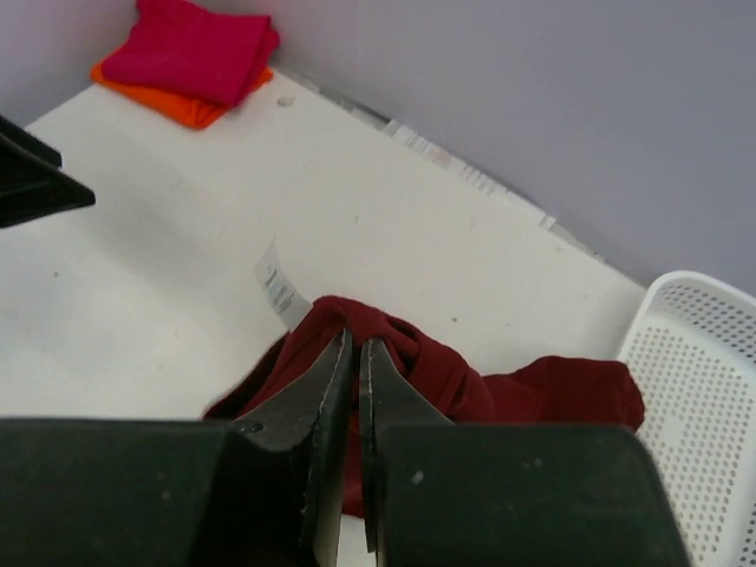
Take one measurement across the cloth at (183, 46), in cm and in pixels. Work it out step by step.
Actual span ≈ 22.7 cm
Edges: (130, 35), (266, 65)
Span in pixels = sqrt((266 - 130)^2 + (65 - 35)^2) = 139 px
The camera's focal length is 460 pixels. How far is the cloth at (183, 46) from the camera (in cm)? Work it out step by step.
Depth = focal length * actual span / span in pixels = 460 * 22.7 / 139 = 75.1 cm
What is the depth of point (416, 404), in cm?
8.7
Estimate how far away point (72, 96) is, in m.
0.78
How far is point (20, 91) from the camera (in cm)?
71.3
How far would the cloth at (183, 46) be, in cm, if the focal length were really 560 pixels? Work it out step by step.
Depth = focal length * actual span / span in pixels = 560 * 22.7 / 139 = 91.5 cm
